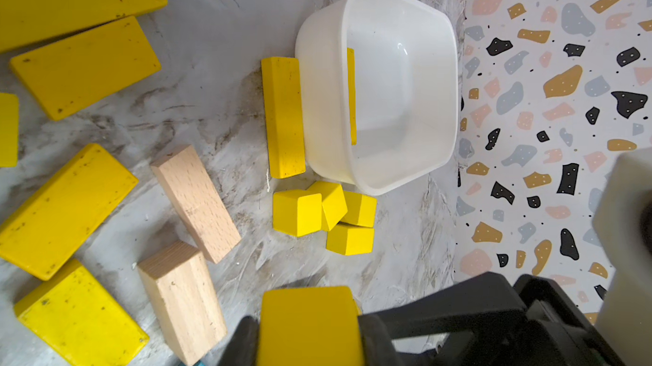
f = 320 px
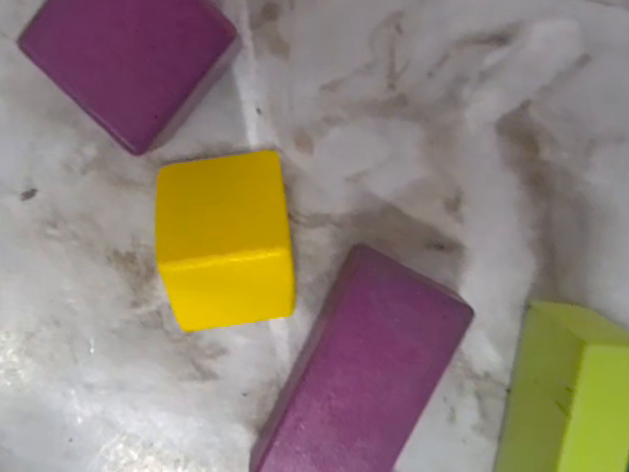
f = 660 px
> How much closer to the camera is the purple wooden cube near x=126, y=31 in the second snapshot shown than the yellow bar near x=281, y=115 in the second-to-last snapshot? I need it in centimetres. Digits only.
13.2
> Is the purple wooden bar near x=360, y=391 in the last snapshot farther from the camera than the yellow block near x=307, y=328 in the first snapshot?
Yes.
